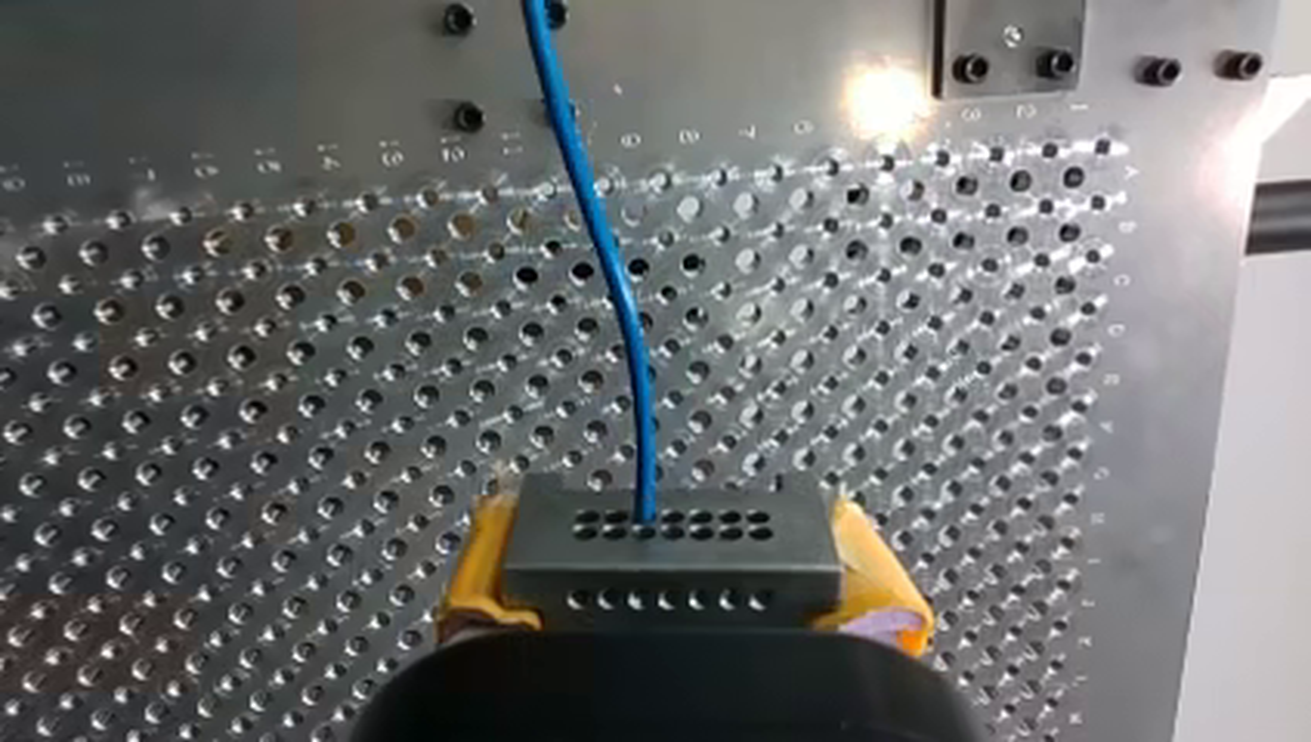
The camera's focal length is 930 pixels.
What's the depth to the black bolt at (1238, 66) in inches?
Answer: 13.0 in
